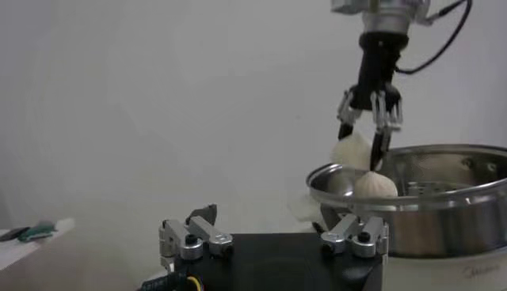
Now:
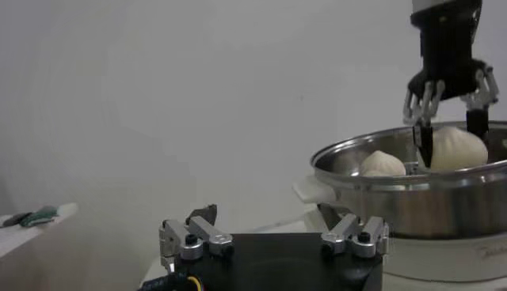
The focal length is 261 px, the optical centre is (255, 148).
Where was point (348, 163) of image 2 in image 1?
[341, 183]
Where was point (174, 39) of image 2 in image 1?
[177, 61]
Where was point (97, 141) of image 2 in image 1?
[97, 156]
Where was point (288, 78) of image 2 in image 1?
[286, 99]
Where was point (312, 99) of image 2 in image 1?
[308, 119]
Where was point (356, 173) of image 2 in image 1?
[350, 193]
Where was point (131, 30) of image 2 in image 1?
[137, 51]
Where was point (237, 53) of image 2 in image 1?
[237, 75]
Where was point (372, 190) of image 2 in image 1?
[365, 210]
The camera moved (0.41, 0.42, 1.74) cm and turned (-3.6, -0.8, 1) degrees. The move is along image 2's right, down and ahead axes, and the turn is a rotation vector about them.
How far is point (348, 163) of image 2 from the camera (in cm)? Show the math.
In image 1: (341, 183)
Lens distortion: small
Corrected for the turn = (341, 183) rotated by (3.6, 0.8, -1) degrees = (345, 165)
Parallax in x = 345 − 348 = -3 px, too small to triangulate
Estimated depth ≈ 50.5 cm
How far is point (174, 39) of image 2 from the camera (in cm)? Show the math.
In image 1: (177, 61)
Lens distortion: small
Corrected for the turn = (177, 61) rotated by (3.6, 0.8, -1) degrees = (178, 44)
Parallax in y = 44 − 39 = 5 px, too small to triangulate
Estimated depth ≈ 62.7 cm
